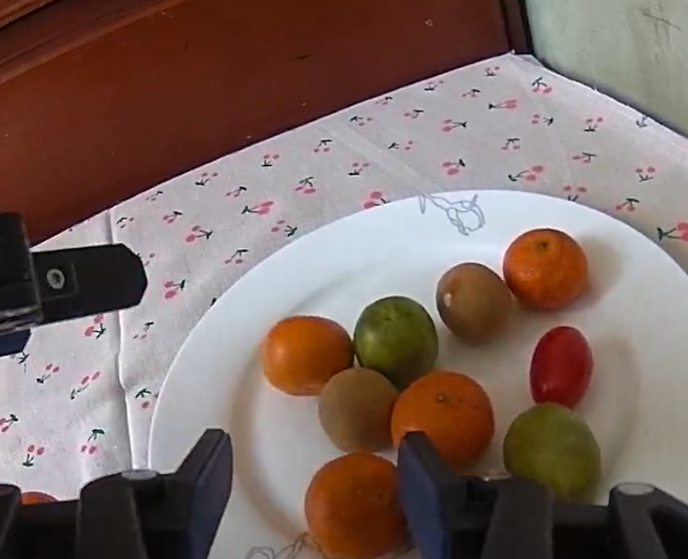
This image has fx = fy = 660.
Which is closer: the red tomato located at (561, 365), the point at (550, 519)?
The point at (550, 519)
how far away is the brown cabinet located at (195, 49) from the camera in this shot
(Unit: inches)
15.2 inches
I'm trying to figure out how much farther back the point at (44, 406) is than the point at (381, 555). Any idea in inches?
4.2 inches
The point at (640, 169) is further than the point at (126, 276) by how much in inches?
5.4 inches
Would you say the point at (20, 84) sits under 10 inches away from the camera? Return a boolean.
False
What's the depth of the point at (616, 450) in this frame in inches?
7.2 inches
